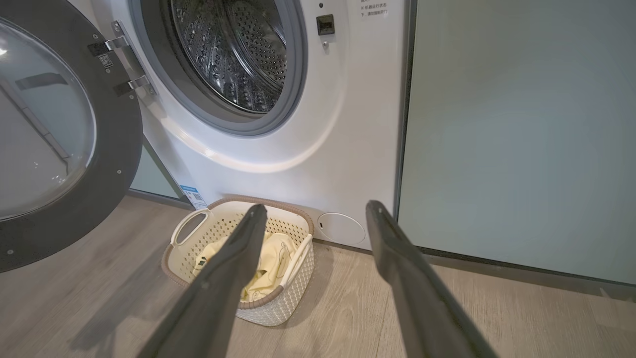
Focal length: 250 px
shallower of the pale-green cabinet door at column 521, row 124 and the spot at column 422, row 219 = The pale-green cabinet door at column 521, row 124
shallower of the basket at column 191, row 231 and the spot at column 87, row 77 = The spot at column 87, row 77
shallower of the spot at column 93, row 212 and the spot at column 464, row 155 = The spot at column 464, row 155
